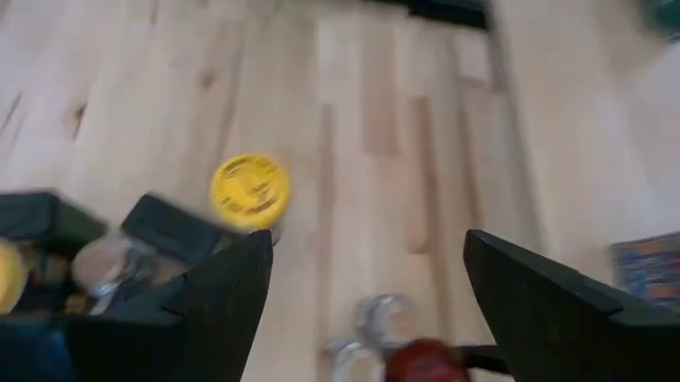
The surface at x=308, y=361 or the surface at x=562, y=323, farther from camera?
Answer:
the surface at x=308, y=361
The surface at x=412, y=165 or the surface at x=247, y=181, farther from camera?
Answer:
the surface at x=412, y=165
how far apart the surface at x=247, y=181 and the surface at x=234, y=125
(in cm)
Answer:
approximately 14.6 cm
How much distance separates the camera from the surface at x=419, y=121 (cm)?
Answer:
approximately 38.7 cm
